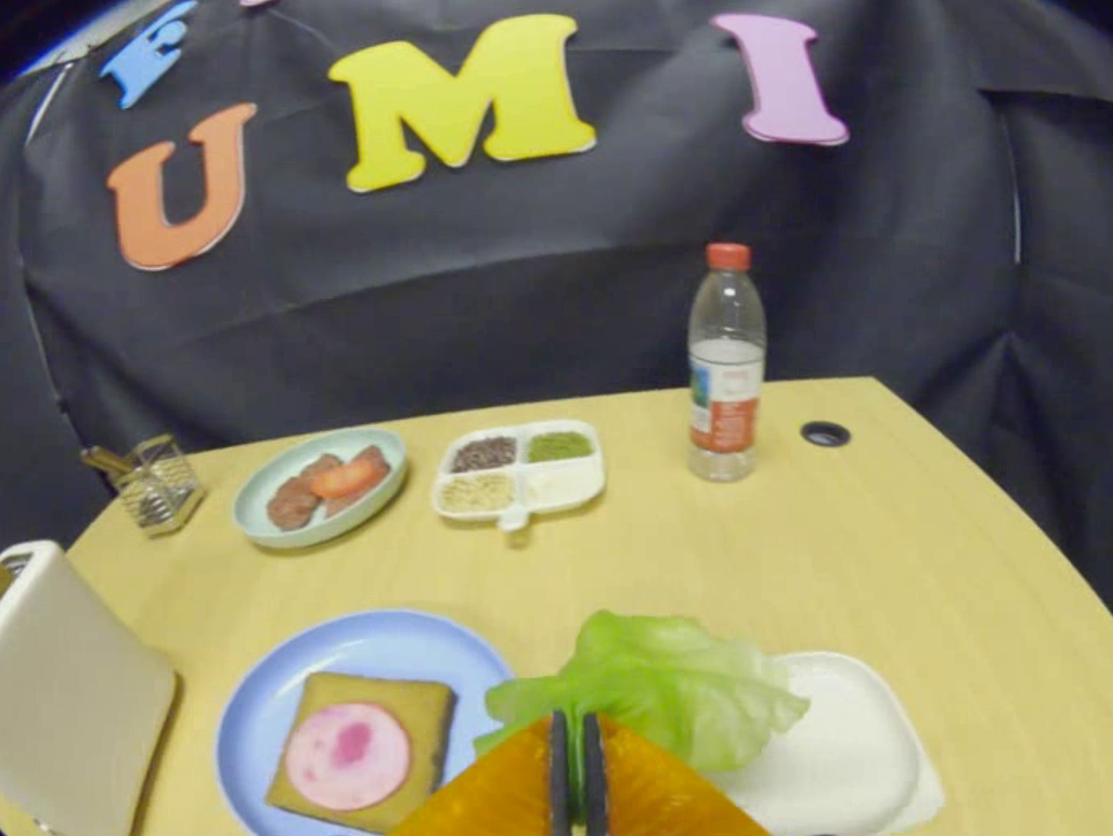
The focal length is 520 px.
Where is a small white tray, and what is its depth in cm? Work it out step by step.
Location: (555, 486)
Endpoints: (430, 488), (603, 466)
Apparent size = √((603 − 430)² + (488 − 466)²) = 174 px
True size ≈ 16.9 cm
Depth = focal length × true size / apparent size = 520 × 16.9 / 174 = 50.5 cm
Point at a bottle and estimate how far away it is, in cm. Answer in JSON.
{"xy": [728, 320], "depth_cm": 38.2}
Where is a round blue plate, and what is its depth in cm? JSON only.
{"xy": [391, 643], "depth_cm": 32.1}
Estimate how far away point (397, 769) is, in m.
0.220
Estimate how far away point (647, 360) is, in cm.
75.4
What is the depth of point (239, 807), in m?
0.184
